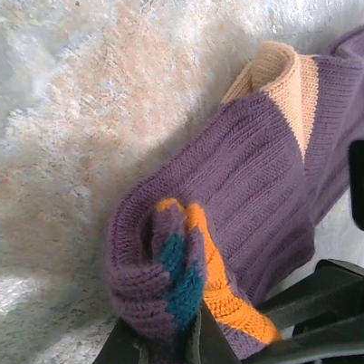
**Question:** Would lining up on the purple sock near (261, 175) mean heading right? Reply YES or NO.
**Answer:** YES

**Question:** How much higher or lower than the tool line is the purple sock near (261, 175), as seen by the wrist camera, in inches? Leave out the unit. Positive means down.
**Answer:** -0.8

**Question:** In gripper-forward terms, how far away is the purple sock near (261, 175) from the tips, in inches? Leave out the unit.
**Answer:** 1.6

